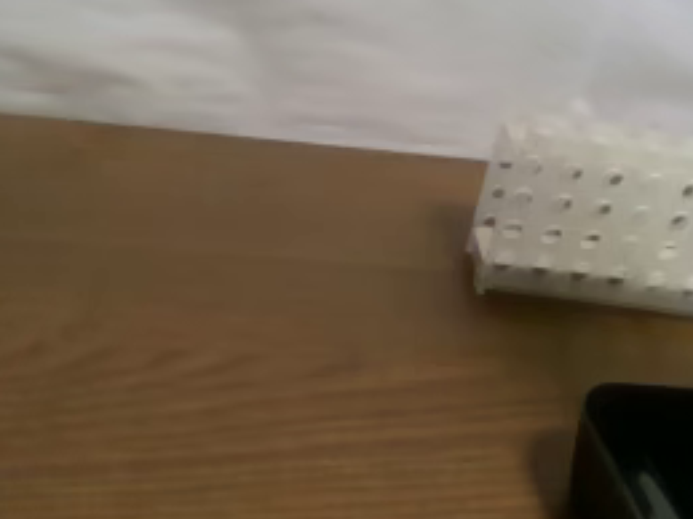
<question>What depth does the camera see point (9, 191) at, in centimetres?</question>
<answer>The depth is 51 centimetres.</answer>
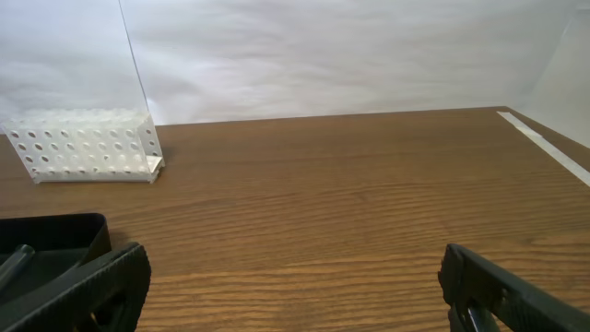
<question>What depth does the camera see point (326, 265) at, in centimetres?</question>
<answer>The depth is 31 centimetres.</answer>
